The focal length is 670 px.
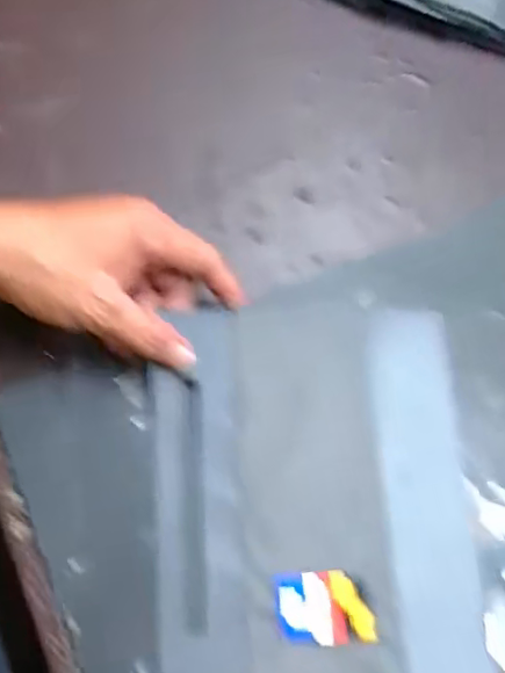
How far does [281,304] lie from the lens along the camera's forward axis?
404 mm

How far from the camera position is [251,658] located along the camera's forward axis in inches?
13.30

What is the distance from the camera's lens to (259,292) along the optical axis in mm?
405

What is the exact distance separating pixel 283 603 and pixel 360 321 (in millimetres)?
170

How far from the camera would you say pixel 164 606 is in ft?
1.14

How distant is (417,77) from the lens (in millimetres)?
484

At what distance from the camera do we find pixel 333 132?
465 millimetres

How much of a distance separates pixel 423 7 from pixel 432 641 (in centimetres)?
41.1

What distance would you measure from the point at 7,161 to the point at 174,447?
0.24 meters

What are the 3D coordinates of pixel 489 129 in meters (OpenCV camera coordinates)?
(0.152, -0.132, 0.468)

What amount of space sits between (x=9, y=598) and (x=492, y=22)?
50.1cm

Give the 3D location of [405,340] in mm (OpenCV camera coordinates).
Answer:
(90, 5, 414)

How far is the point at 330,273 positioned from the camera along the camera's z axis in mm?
421

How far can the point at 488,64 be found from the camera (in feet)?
1.61

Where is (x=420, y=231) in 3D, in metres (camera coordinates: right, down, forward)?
(0.103, -0.063, 0.440)

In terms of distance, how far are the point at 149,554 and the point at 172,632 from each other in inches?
1.68

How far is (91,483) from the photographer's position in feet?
1.21
